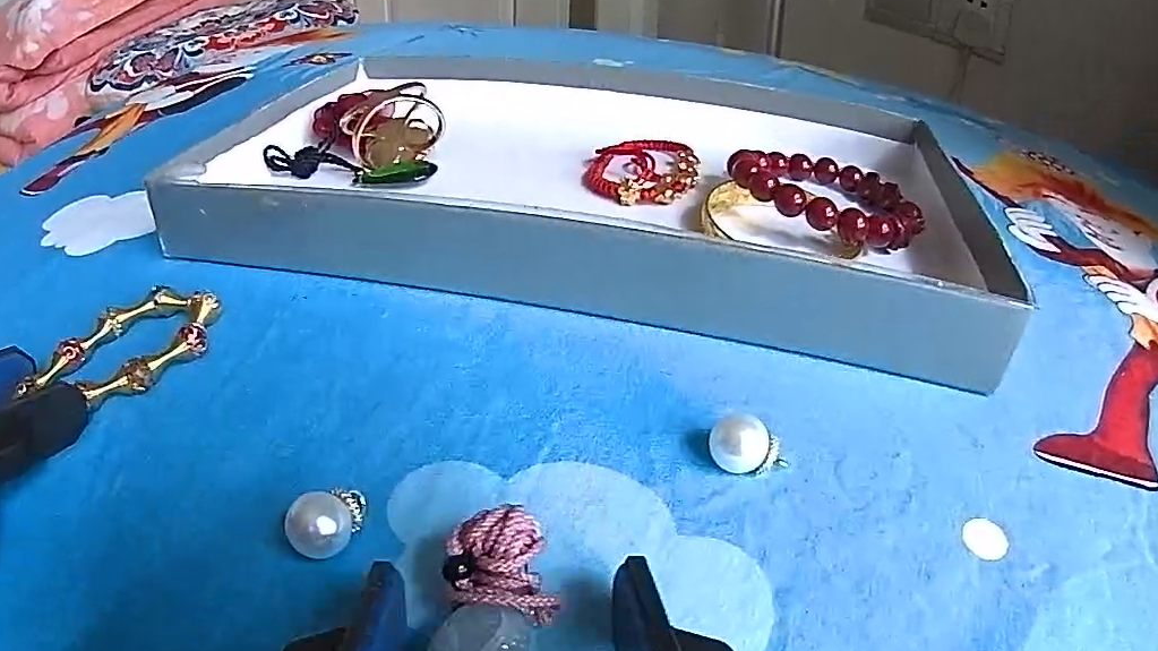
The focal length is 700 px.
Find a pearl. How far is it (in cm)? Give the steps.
Location: (320, 522)
Endpoints: (283, 524), (359, 524)
Span in the image = 359 − 283 = 76 px
True span ≈ 1.6 cm
Depth = focal length × true span / span in the image = 700 × 1.6 / 76 = 14.7 cm
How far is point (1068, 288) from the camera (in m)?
0.223
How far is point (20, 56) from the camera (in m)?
0.790
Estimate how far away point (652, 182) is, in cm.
25.6
